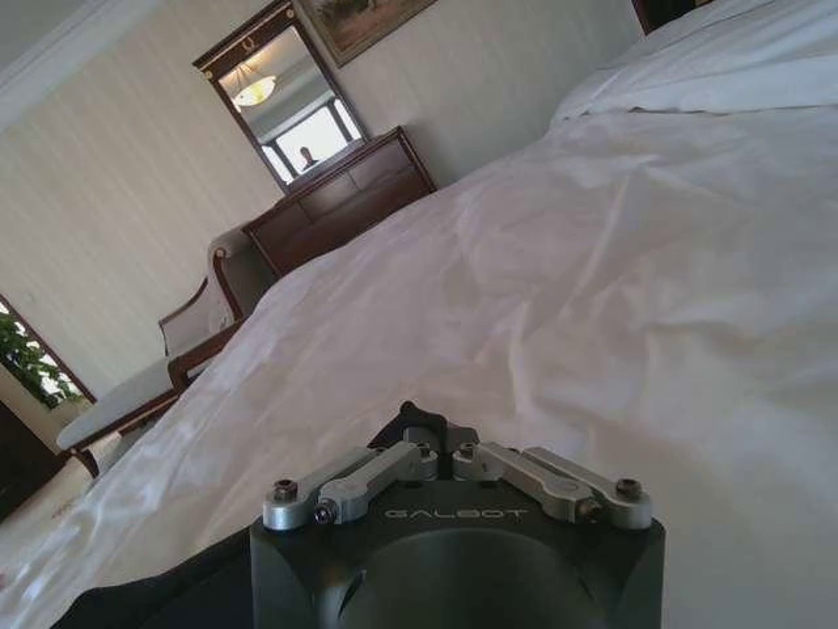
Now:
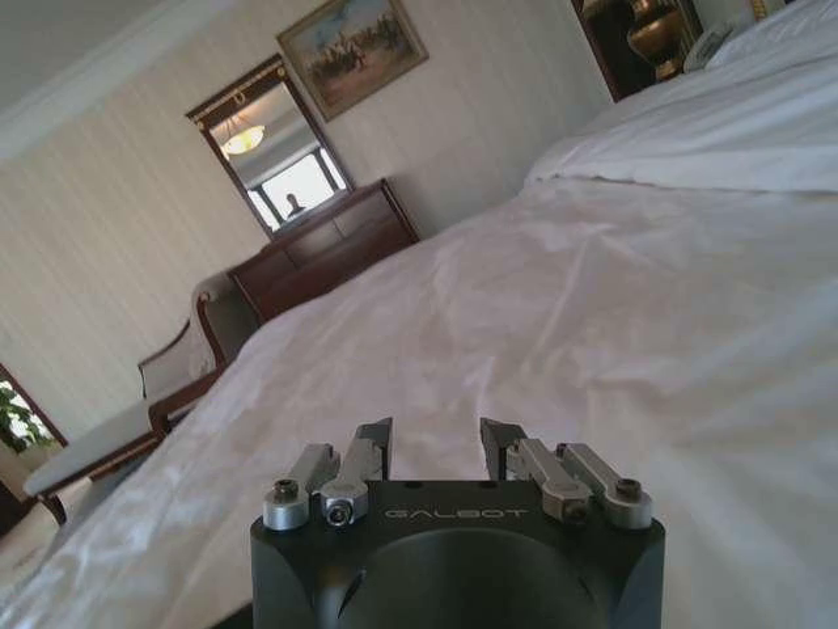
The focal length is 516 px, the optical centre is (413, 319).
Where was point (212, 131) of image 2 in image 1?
[222, 81]
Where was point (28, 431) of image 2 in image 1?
[58, 388]
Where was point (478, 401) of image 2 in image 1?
[512, 350]
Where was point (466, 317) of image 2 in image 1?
[494, 261]
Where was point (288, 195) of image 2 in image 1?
[302, 149]
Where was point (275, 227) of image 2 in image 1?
[289, 181]
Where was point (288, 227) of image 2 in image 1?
[302, 180]
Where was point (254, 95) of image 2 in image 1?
[263, 40]
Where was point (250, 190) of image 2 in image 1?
[264, 145]
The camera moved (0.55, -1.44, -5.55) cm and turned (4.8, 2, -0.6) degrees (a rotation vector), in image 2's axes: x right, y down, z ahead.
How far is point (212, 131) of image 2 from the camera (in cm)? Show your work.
Same point in image 1: (222, 81)
Lens distortion: small
With the camera's turn undone = (222, 81) rotated by (-4.8, -2, 0.6) degrees = (210, 127)
Shift in y = 127 - 131 = -4 px, too small to triangulate
Estimated depth ≈ 340.3 cm
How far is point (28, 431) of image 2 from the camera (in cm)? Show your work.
Same point in image 1: (58, 388)
Lens distortion: small
With the camera's turn undone = (58, 388) rotated by (-4.8, -2, 0.6) degrees = (24, 431)
Shift in x = 24 - 28 = -4 px, too small to triangulate
Estimated depth ≈ 511.1 cm
